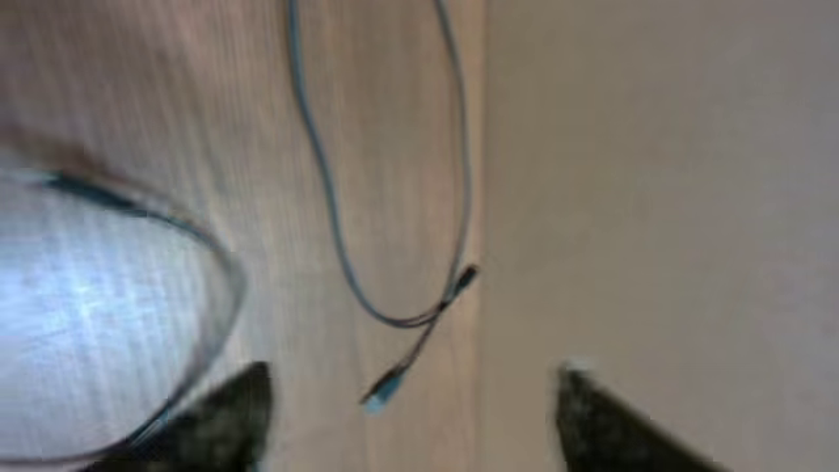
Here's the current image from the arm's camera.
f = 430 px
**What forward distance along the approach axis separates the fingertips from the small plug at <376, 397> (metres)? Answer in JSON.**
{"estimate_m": 0.203}

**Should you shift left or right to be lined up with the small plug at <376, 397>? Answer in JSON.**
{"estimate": "left"}

